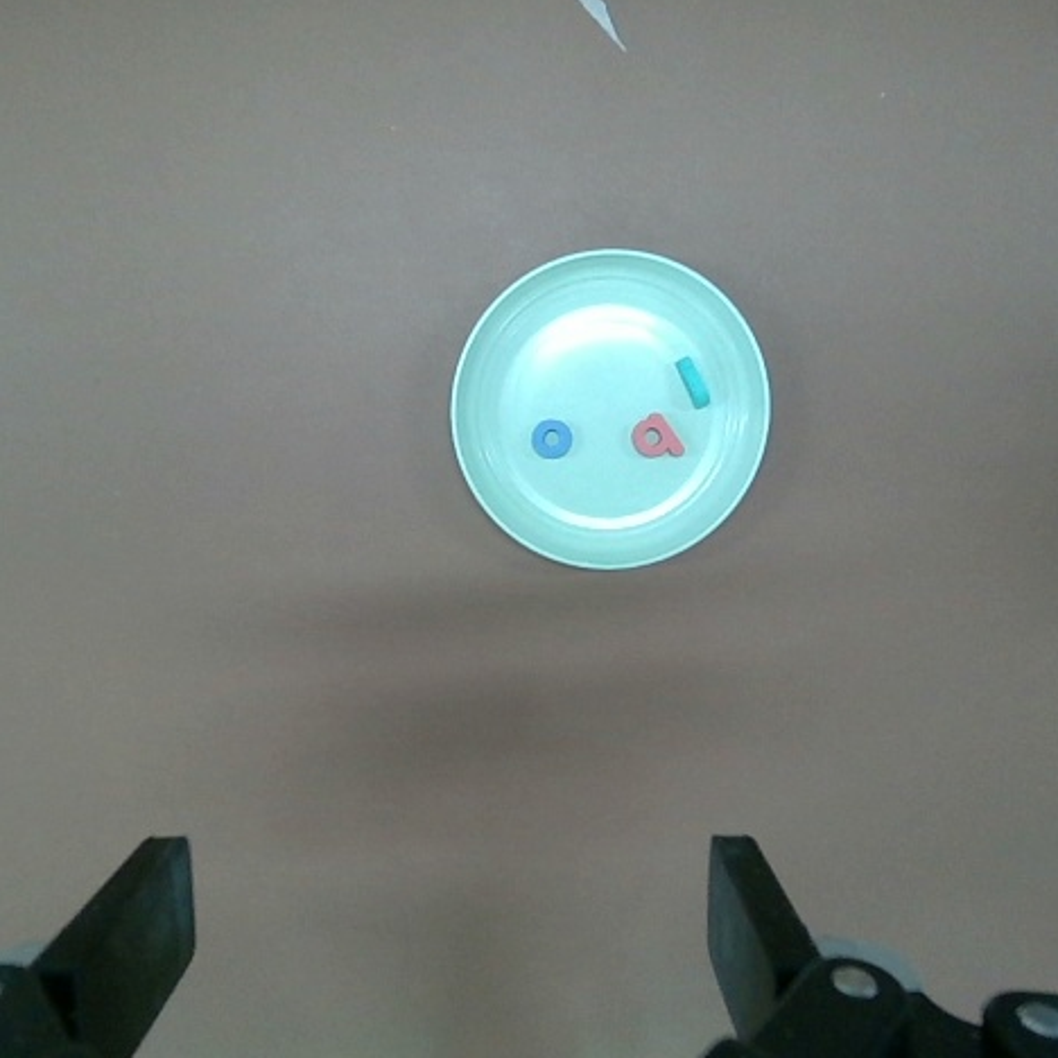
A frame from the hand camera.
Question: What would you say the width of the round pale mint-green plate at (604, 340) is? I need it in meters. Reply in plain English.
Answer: The width of the round pale mint-green plate at (604, 340) is 0.20 meters.

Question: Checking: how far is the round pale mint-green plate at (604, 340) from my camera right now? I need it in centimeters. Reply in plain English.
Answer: The range from the camera to the round pale mint-green plate at (604, 340) is 55 centimeters.

